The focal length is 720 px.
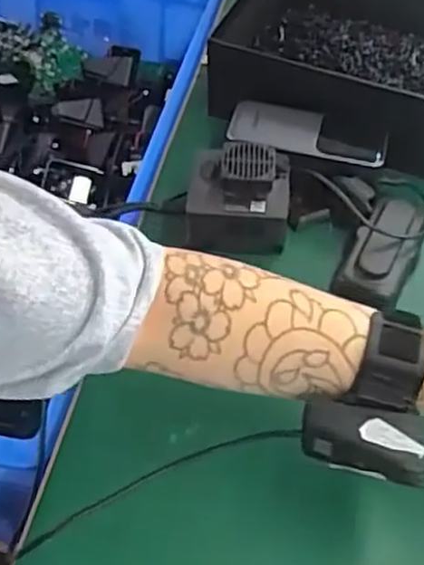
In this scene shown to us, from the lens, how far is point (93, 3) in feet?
3.022

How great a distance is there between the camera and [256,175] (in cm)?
53.9

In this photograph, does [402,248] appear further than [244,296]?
Yes

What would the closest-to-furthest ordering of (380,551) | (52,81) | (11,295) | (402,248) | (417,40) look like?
(11,295), (380,551), (402,248), (417,40), (52,81)

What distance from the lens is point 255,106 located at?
0.599 meters

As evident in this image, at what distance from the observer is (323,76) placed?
57.3cm

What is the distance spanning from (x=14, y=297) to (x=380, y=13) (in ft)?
1.780

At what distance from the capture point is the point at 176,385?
478 millimetres

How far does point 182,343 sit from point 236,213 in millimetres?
169

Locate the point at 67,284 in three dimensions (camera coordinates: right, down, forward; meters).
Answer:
(-0.065, 0.001, 0.330)

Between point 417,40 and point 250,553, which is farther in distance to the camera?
point 417,40

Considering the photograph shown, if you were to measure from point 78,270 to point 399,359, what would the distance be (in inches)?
6.97

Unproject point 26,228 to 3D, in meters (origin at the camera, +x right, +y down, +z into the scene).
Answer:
(-0.080, -0.024, 0.316)

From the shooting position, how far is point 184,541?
0.431 metres

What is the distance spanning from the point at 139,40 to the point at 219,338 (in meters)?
0.664

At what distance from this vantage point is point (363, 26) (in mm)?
705

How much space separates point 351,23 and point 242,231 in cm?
29.9

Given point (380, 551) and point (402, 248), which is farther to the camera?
point (402, 248)

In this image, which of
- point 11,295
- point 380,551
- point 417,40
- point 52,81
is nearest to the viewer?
point 11,295

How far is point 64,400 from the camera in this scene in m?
0.509

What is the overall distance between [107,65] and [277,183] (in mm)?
440

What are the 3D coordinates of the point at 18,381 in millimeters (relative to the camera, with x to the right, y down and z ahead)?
(-92, 47, 356)

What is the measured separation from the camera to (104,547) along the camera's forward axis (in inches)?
16.80
